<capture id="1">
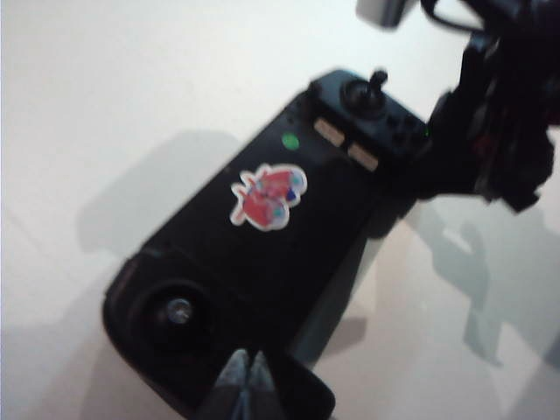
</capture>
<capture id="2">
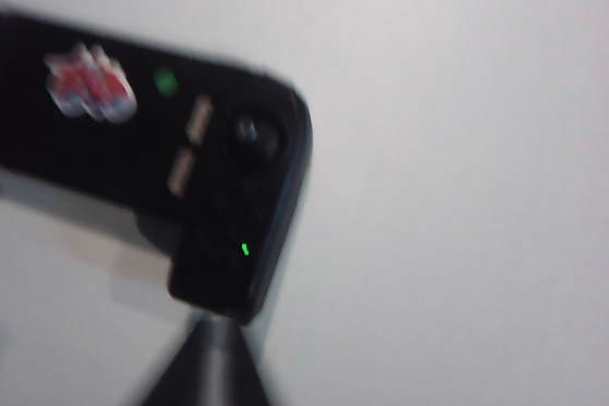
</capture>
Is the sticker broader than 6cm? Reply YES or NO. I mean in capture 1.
NO.

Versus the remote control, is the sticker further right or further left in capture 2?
Left.

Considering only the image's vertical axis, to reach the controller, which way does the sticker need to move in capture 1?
Down.

